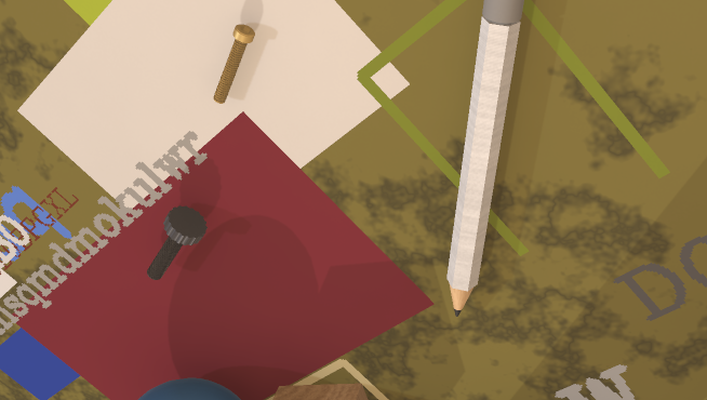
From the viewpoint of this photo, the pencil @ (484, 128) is 230 mm away.
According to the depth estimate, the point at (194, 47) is 253 mm from the camera.
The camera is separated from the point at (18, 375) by 373 mm.
